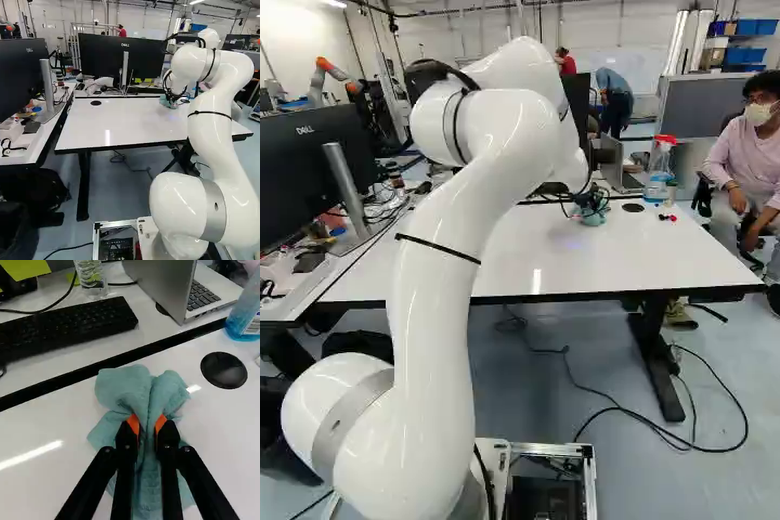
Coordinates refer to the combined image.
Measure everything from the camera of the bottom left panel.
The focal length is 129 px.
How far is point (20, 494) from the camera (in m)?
0.173
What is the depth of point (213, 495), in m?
0.085
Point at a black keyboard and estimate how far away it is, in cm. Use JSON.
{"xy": [51, 331], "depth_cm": 26.0}
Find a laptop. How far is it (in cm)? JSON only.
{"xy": [167, 287], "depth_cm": 27.4}
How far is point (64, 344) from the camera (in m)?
0.268
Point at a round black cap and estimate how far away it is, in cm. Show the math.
Position in the image: (224, 370)
Edge pixels: (200, 362), (247, 378)
Span in pixels = sqrt((247 - 200)^2 + (378 - 362)^2) = 50 px
Actual span ≈ 9.3 cm
Depth = focal length * actual span / span in pixels = 129 * 9.3 / 50 = 24.0 cm
